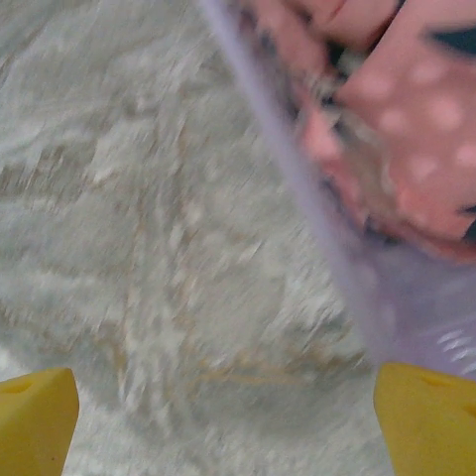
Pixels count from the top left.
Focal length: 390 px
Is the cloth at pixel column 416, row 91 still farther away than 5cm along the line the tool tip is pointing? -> yes
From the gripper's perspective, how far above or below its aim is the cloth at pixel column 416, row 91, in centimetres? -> 6.0cm up
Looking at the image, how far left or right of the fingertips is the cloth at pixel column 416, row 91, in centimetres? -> 7.2cm to the right
